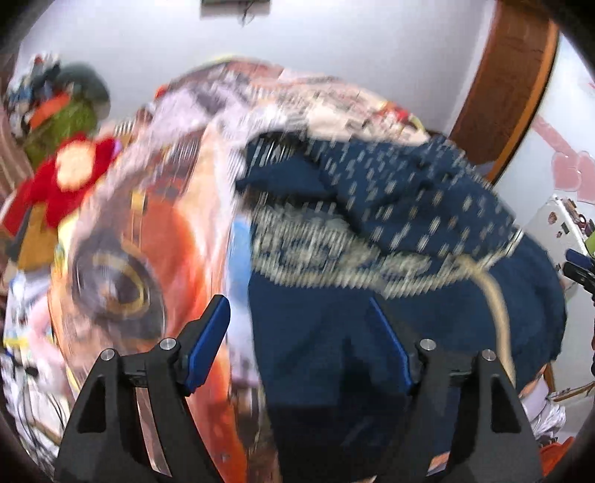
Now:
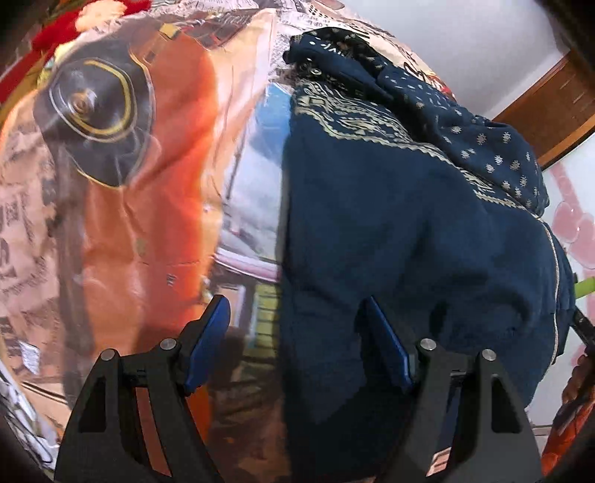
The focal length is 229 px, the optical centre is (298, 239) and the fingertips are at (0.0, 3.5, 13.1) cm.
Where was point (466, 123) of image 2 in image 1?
[399, 195]
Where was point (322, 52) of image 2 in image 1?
[263, 177]
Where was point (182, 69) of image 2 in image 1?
[163, 237]
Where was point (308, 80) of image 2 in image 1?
[260, 210]
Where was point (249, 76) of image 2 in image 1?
[216, 213]
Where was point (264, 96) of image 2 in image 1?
[231, 238]
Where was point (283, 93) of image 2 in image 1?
[244, 229]
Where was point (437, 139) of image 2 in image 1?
[369, 234]
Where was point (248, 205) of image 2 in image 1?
[239, 343]
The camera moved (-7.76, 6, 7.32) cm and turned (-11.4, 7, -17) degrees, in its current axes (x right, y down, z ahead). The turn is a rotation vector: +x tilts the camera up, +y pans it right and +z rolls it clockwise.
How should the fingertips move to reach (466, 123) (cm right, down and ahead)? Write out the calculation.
Match in image 1: (399, 195)
Lens distortion: too large to triangulate
Depth ≈ 17.2 cm
Right of the camera ≈ 18.0 cm
Down from the camera ≈ -12.4 cm
From the fingertips = (right, down, depth) - fingertips = (18.0, -12.4, 17.2) - (0.0, 3.5, 13.1) = (18.0, -15.9, 4.1) cm
Between the fingers? no
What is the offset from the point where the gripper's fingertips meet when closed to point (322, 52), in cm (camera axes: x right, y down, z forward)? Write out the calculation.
Match in image 1: (263, 177)
Lens distortion: too large to triangulate
Depth ≈ 19.8 cm
Right of the camera ≈ 2.8 cm
Down from the camera ≈ -21.6 cm
From the fingertips = (right, down, depth) - fingertips = (2.8, -21.6, 19.8) - (0.0, 3.5, 13.1) = (2.8, -25.1, 6.7) cm
Between the fingers? no
